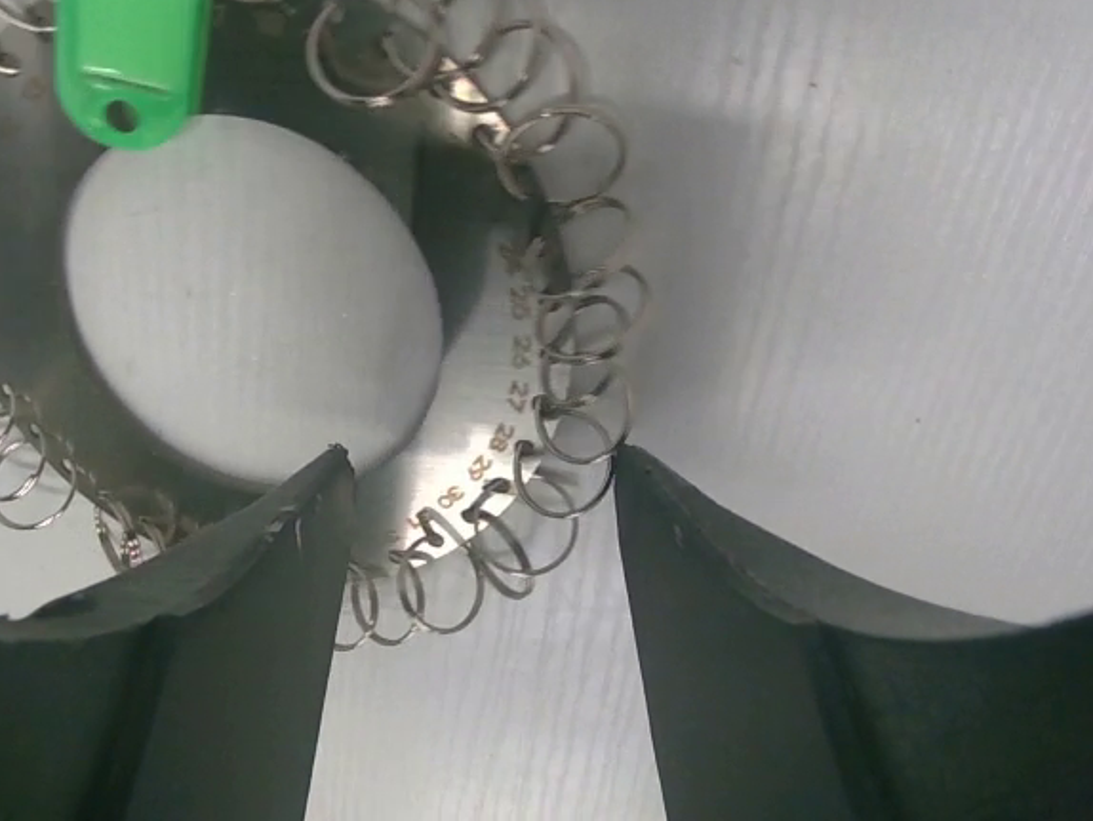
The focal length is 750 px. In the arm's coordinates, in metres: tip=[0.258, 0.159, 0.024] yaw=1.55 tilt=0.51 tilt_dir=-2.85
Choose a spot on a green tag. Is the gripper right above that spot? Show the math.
Green tag: at (134, 0)
Spot straight below the gripper: (494, 429)
Error right in the picture ~ -0.059 m
Error up in the picture ~ 0.084 m
Picture right, in the arm's axes = (cos(yaw), sin(yaw)) = (cos(1.55), sin(1.55)) = (0.021, 1.000)
Picture up, in the arm's axes = (-sin(yaw), cos(yaw)) = (-1.000, 0.021)
Move = error right * picture right + error up * picture up = -0.059 * (0.021, 1.000) + 0.084 * (-1.000, 0.021) = (-0.085, -0.057) m
Goal = tip + move = (0.258, 0.159) + (-0.085, -0.057) = (0.173, 0.102) m
Length of the move = sqrt((-0.085)**2 + (-0.057)**2) = 0.102 m
Lined up (within 0.02 m)? 0.102 >= 0.02, so no
